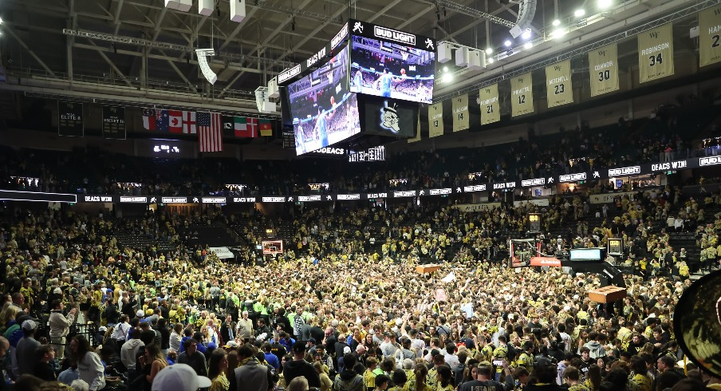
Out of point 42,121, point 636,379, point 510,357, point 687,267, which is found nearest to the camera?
point 636,379

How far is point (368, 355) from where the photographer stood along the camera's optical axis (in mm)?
7652

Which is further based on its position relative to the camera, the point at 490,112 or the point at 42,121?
the point at 42,121

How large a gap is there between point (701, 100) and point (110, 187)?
118ft

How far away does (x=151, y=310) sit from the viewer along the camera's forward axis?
11.1 metres

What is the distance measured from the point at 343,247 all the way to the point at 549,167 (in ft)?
45.5

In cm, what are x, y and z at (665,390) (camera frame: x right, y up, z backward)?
(267, -171, -455)

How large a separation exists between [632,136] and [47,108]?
36.4m

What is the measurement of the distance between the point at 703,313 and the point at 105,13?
25841 millimetres

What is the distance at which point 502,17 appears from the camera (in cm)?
2433

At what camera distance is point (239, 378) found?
479 cm

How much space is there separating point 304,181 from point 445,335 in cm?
3545

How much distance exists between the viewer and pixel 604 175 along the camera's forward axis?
27484 mm

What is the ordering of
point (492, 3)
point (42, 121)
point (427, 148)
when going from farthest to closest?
point (427, 148)
point (42, 121)
point (492, 3)

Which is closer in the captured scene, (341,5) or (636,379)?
(636,379)

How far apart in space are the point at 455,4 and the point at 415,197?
949 inches

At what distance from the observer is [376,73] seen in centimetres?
1509

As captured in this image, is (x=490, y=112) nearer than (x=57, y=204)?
Yes

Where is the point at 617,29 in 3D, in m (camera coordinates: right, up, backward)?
(9.10, 5.85, -18.38)

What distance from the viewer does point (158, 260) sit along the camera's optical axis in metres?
25.0

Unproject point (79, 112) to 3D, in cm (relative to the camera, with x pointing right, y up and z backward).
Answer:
(-1436, 426, -2653)

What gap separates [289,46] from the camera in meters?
26.2

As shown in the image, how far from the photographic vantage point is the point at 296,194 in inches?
1590
